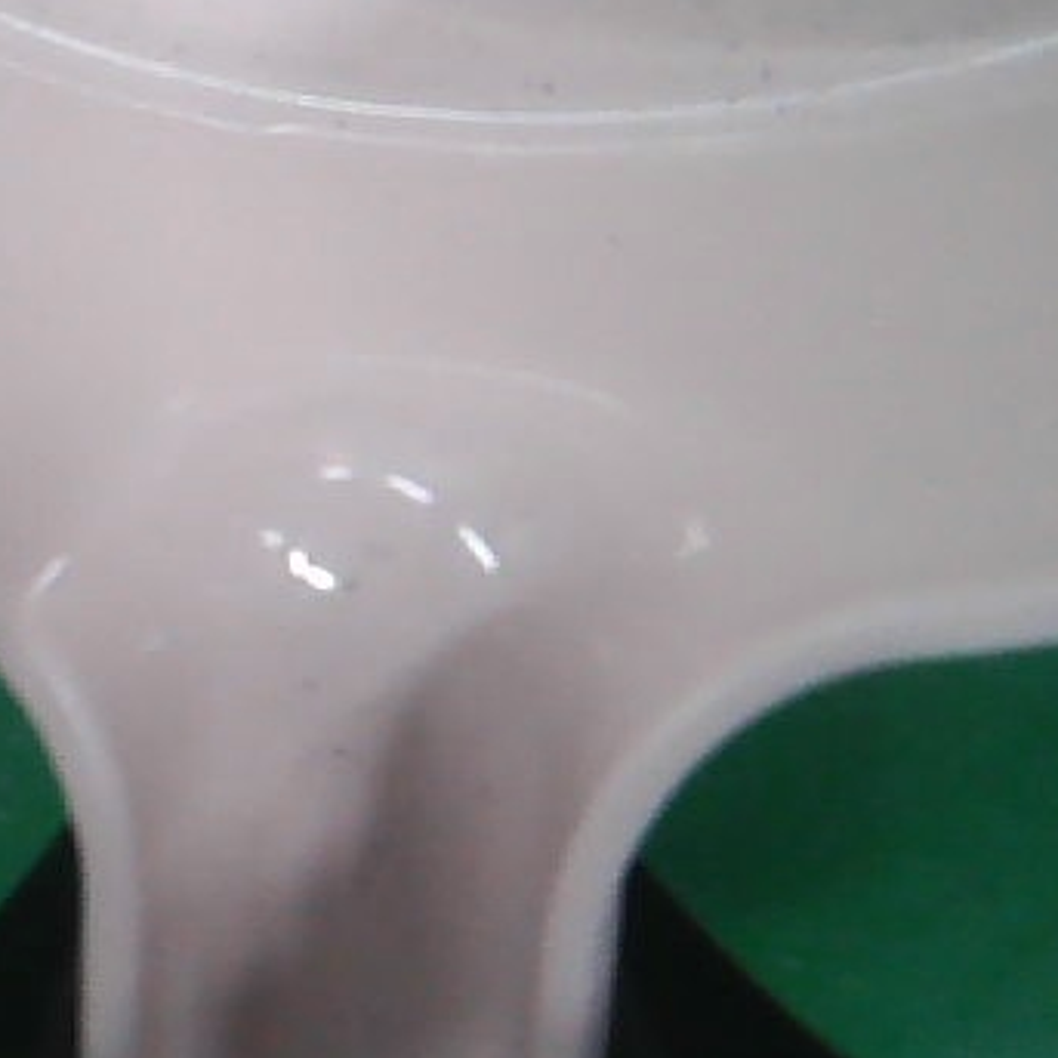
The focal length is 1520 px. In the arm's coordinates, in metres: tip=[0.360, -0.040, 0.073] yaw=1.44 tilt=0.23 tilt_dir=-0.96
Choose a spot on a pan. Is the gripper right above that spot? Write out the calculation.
Pan: pixel (377, 208)
Spot straight below the gripper: (333, 891)
Offset right in the image ≈ -0.003 m
Offset up in the image ≈ 0.044 m
Image right, in the arm's axes = (cos(yaw), sin(yaw)) = (cos(1.44), sin(1.44)) = (0.130, 0.991)
Image up, in the arm's axes = (-sin(yaw), cos(yaw)) = (-0.991, 0.130)
Move = offset right × image right + offset up × image up = -0.003 × (0.130, 0.991) + 0.044 × (-0.991, 0.130) = (-0.044, 0.003) m
Goal = tip + move = (0.360, -0.040) + (-0.044, 0.003) = (0.316, -0.037) m
Distance to move = √((-0.044)² + 0.003²) = 0.044 m
Lined up (within 0.02 m)? 0.044 ≥ 0.02, so no
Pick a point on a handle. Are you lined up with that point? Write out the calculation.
Handle: pixel (331, 1010)
Spot straight below the gripper: (333, 891)
Offset right in the image ≈ 0.003 m
Offset up in the image ≈ 0.010 m (measured parallel to the ground, though from here the point appears below the landing spot)
Image right, in the arm's axes = (cos(yaw), sin(yaw)) = (cos(1.44), sin(1.44)) = (0.130, 0.991)
Image up, in the arm's axes = (-sin(yaw), cos(yaw)) = (-0.991, 0.130)
Move = offset right × image right + offset up × image up = 0.003 × (0.130, 0.991) + 0.010 × (-0.991, 0.130) = (-0.010, 0.004) m
Goal = tip + move = (0.360, -0.040) + (-0.010, 0.004) = (0.350, -0.036) m
Distance to move = √((-0.010)² + 0.004²) = 0.011 m
Lined up (within 0.02 m)? 0.011 < 0.02, so yes
